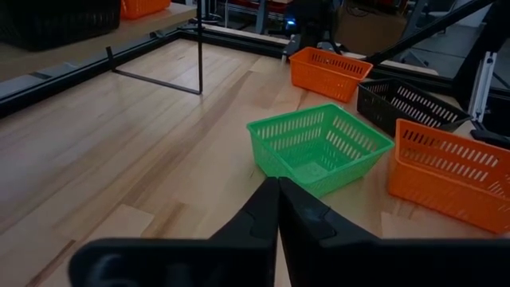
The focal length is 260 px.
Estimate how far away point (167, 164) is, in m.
0.336
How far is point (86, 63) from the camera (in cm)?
50.9
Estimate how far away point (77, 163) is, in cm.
32.1
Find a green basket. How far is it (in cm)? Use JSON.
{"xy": [317, 147], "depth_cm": 39.6}
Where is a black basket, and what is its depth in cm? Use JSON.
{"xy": [43, 24], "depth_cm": 20.6}
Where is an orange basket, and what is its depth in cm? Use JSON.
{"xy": [449, 170], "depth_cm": 37.1}
